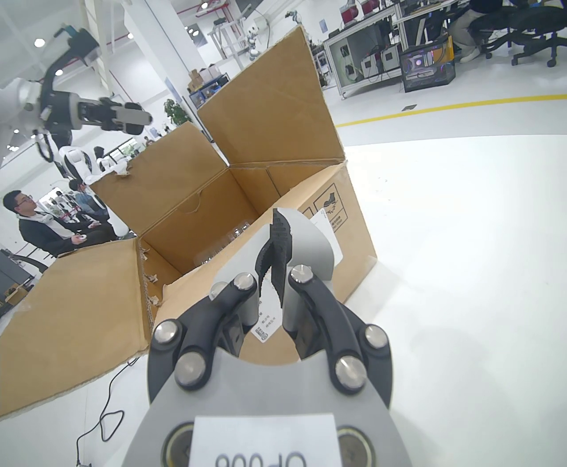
depth at the white label located at (266, 329) (centimetres)	19.6
distance from camera to the spot at (228, 132) (centimetres)	32.5
the spot at (297, 39) distance from lens (centimetres)	15.2
depth of the spot at (442, 133) (centimetres)	155.5
the spot at (347, 106) camera distance (centimetres)	316.6
